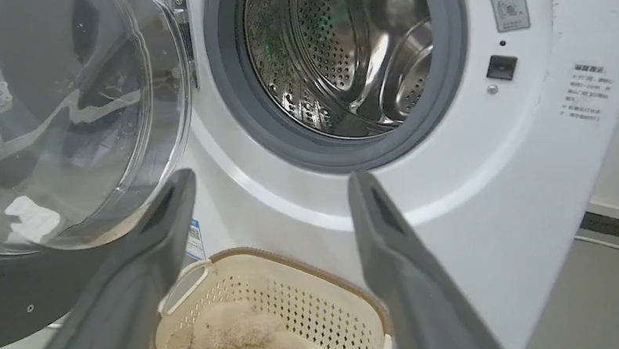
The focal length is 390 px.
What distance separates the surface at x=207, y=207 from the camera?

Maybe 66.4 cm.

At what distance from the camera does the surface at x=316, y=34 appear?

Roughly 78.8 cm.

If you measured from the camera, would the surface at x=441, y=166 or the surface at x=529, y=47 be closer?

Pretty sure it's the surface at x=529, y=47.

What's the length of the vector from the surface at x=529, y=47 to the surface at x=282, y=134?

roughly 31.8 cm

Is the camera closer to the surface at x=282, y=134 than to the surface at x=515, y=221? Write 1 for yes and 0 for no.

0

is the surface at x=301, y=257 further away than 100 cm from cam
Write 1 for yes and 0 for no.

0

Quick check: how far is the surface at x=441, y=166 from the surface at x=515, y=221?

Approximately 9.0 cm.

